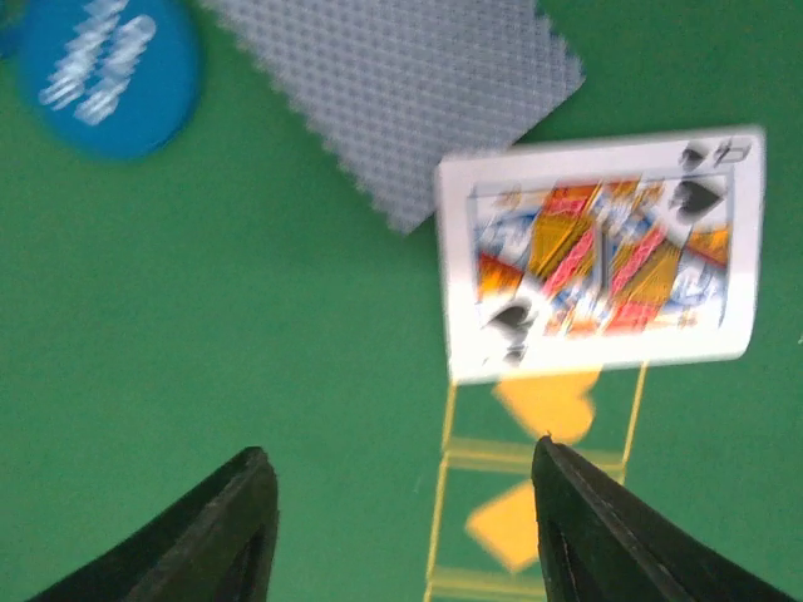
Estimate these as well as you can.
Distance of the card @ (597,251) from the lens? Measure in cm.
The estimated depth of the card @ (597,251) from the camera is 13.2 cm.
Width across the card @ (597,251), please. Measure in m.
The card @ (597,251) is approximately 0.087 m in width.
